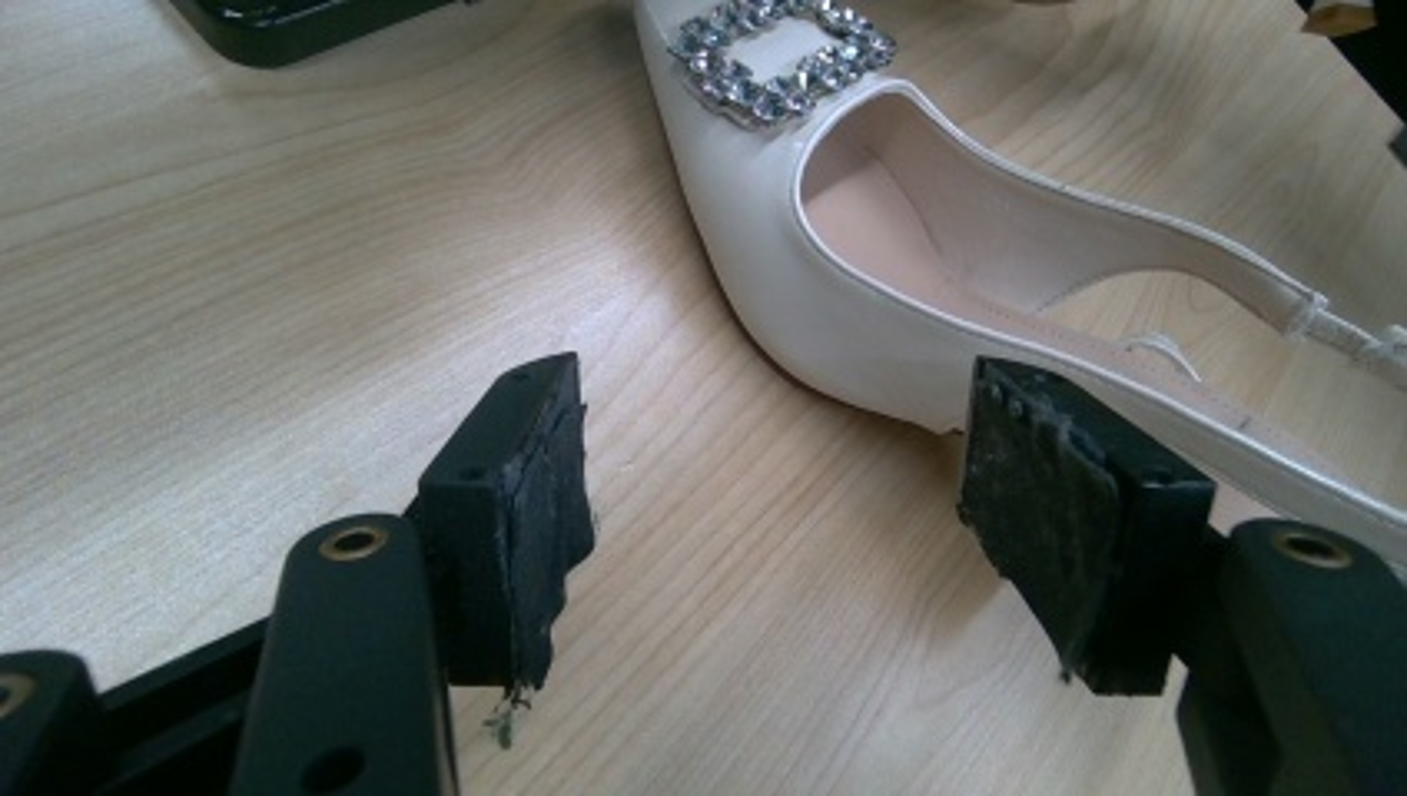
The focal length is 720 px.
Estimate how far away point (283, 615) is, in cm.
6.0
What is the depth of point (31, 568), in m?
0.128
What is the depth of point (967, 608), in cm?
19.7
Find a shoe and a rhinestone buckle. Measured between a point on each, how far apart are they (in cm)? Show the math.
Shoe: pixel (897, 247), depth ≈ 21.6 cm
Rhinestone buckle: pixel (758, 104), depth ≈ 17.5 cm
Difference across the image ≈ 5.2 cm
Depth difference = 21.6 − 17.5 = 4.1 cm
Distance = √(difference across the image² + depth difference²) = √(5.2² + 4.1²) = 6.6 cm
